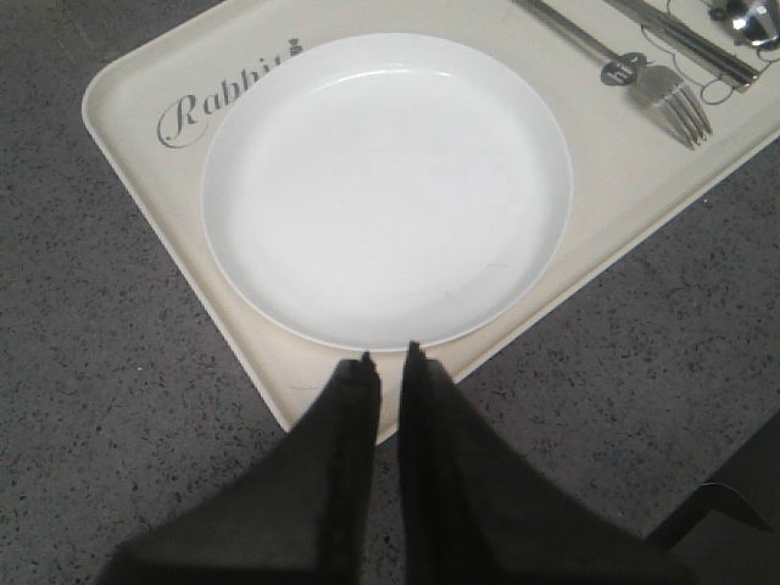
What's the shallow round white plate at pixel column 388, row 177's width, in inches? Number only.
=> 7.2
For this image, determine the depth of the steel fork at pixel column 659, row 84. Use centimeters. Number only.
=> 33.1
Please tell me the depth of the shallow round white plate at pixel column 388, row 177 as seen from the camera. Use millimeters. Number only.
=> 320
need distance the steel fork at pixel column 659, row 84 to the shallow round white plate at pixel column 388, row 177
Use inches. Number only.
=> 6.2
